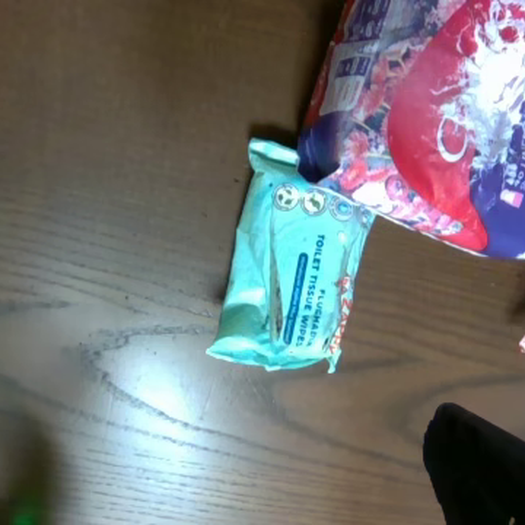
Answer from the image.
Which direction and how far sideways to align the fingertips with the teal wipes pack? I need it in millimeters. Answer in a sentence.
Laterally, the teal wipes pack lies away from the gripper tips by 55 millimetres to the right.

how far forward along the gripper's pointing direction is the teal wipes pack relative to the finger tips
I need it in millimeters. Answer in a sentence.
Moving straight along its axis, the tool tip reaches the level of the teal wipes pack after 159 millimetres.

